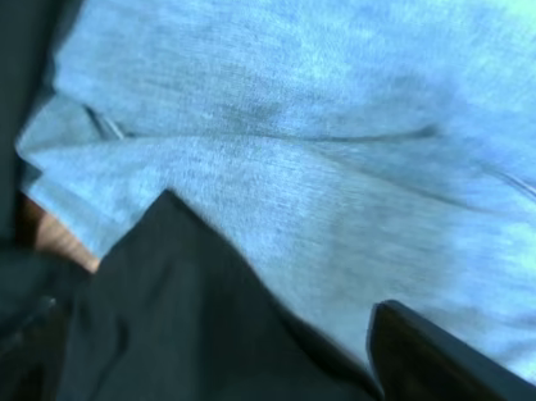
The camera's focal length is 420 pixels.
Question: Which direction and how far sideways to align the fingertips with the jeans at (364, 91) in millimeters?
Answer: Right 75 mm

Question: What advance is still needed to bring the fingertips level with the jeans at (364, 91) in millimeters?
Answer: About 138 mm

